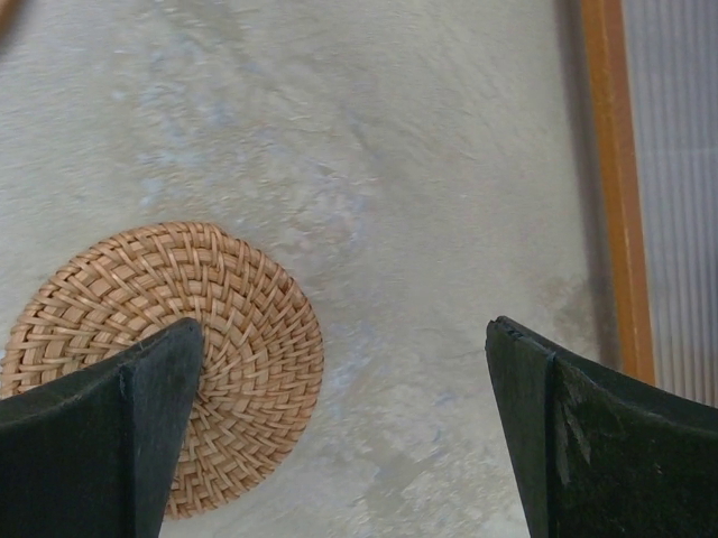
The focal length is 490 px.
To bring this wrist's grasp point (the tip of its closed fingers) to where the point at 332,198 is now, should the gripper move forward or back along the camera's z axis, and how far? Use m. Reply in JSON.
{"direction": "forward", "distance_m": 0.026}

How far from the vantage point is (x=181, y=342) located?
130 millimetres

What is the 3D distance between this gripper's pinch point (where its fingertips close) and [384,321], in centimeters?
4.8

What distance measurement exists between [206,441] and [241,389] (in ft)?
0.066

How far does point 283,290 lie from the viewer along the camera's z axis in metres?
0.163

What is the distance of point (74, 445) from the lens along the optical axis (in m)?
0.079

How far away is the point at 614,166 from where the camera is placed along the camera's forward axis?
214 millimetres

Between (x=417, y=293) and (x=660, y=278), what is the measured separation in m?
0.169

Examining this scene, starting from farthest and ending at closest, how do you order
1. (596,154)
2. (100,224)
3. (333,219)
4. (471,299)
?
(596,154), (471,299), (333,219), (100,224)

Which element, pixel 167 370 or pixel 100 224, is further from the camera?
pixel 100 224

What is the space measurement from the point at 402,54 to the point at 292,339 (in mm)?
111

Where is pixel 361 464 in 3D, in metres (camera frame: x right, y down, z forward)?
(0.001, 0.081, 0.201)

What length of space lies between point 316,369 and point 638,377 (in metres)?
0.175

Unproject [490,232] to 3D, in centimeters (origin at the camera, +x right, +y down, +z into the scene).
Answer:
(5.7, -1.6, 21.5)

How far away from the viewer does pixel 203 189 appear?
0.502 feet

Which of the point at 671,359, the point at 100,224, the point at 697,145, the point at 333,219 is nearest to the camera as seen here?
the point at 100,224

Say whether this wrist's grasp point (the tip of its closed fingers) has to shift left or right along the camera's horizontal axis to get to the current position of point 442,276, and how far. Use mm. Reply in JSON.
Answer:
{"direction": "right", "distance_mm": 40}

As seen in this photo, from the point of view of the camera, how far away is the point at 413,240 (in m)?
0.196

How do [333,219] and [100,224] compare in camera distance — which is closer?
[100,224]

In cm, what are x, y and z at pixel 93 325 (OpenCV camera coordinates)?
(-7.7, 1.6, 13.9)

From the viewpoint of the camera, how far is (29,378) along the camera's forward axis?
0.133 metres

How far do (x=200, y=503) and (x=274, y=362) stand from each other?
0.174ft

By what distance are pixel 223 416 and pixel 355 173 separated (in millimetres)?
96

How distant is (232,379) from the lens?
0.159 m

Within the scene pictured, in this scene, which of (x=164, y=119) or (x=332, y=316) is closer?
(x=164, y=119)

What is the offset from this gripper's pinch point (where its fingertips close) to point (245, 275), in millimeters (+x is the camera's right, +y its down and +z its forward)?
(-32, -16, 7)

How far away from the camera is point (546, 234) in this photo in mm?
232
